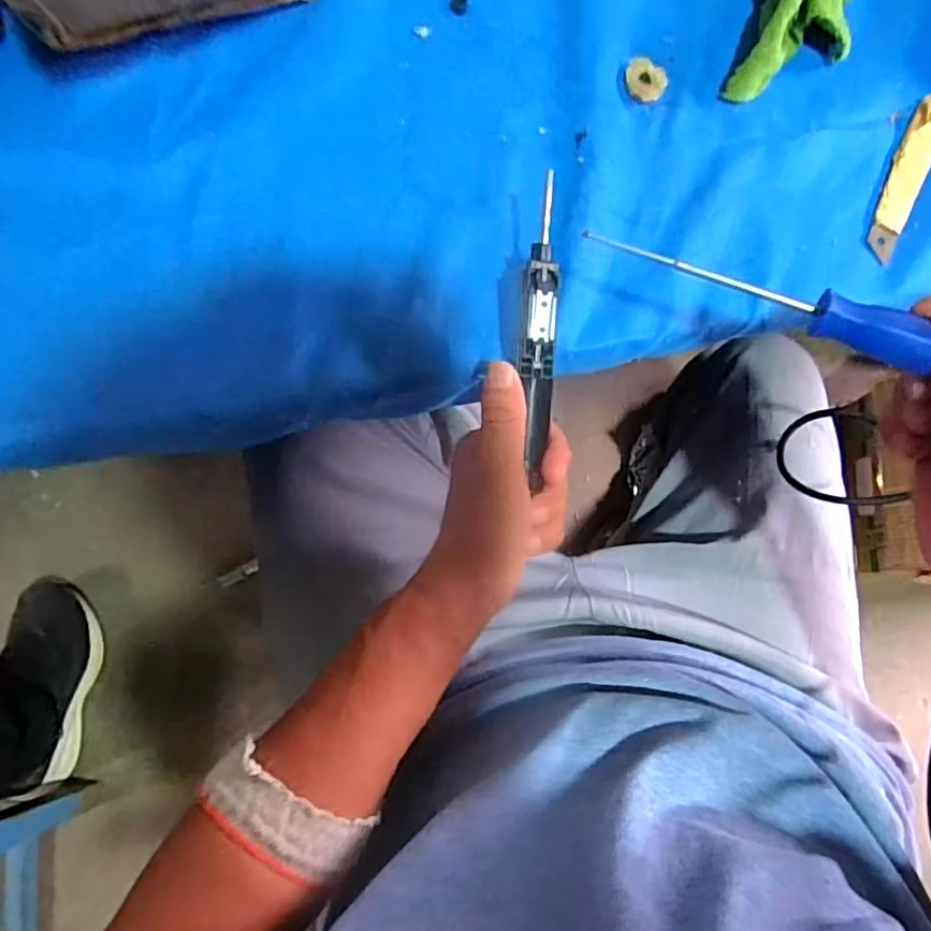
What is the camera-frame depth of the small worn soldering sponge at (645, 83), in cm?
37.6
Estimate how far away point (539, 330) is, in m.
0.320
